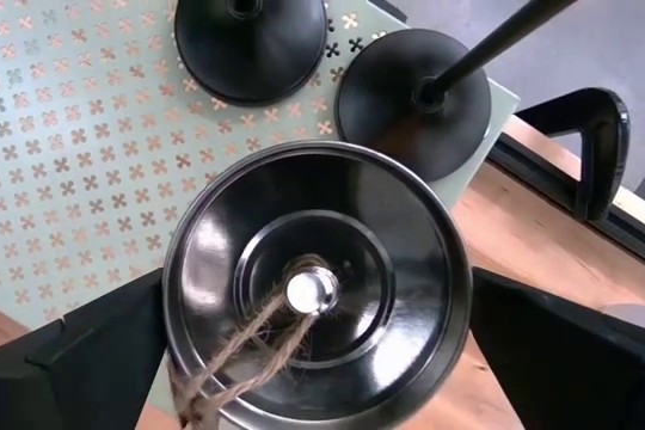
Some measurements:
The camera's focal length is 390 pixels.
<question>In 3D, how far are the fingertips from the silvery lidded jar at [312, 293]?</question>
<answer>2.4 centimeters</answer>
